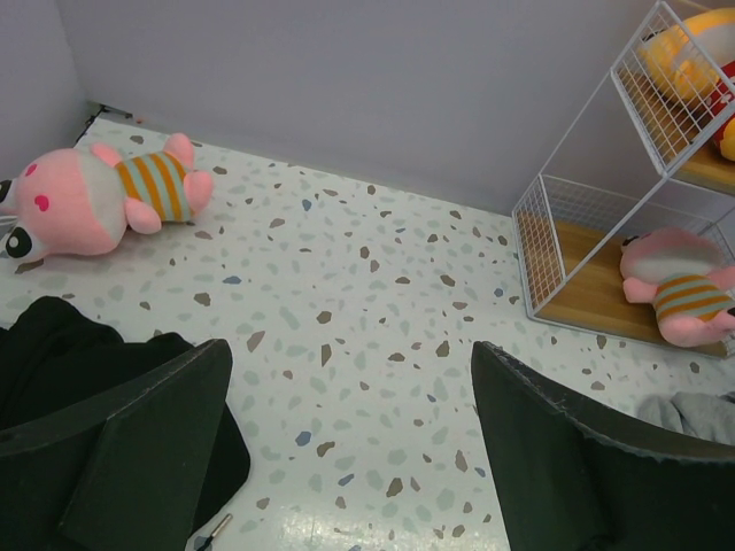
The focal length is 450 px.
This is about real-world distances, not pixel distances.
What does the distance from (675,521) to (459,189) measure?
2.118 ft

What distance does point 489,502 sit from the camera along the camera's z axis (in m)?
0.423

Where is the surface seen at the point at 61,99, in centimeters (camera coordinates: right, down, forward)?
(-39.5, -22.7, 55.8)

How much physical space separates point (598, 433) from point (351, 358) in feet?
1.347

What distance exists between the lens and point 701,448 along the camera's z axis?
2.55 inches

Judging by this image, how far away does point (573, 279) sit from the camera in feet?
2.029

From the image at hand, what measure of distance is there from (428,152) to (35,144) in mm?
489

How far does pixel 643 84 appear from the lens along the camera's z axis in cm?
46.7

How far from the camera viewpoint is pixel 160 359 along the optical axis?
37.1 centimetres

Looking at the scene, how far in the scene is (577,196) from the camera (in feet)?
2.173

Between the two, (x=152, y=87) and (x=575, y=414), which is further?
(x=152, y=87)

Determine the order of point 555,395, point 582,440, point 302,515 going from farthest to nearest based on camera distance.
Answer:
point 302,515
point 555,395
point 582,440

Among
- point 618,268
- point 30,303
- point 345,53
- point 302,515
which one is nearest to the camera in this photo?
point 302,515

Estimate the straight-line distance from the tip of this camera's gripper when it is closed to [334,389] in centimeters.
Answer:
31.7

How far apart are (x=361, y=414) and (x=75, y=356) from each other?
0.252m

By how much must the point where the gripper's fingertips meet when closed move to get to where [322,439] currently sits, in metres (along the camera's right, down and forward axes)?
(-0.041, 0.126, 0.271)

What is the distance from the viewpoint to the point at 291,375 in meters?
0.448

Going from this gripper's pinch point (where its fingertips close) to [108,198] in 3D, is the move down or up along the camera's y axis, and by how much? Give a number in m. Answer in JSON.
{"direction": "up", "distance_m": 0.104}

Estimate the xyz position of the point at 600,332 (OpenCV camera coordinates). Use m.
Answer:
(0.299, 0.071, 0.590)

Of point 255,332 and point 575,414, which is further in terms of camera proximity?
point 255,332

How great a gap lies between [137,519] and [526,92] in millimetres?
586

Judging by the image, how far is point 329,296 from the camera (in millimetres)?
516

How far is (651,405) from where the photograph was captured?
520 millimetres

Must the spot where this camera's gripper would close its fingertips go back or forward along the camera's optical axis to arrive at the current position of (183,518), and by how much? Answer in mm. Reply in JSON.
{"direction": "back", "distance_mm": 39}

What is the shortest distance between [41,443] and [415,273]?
20.19 inches

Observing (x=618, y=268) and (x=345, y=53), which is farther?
(x=618, y=268)

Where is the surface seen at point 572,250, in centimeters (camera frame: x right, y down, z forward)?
(29.1, -4.2, 65.5)
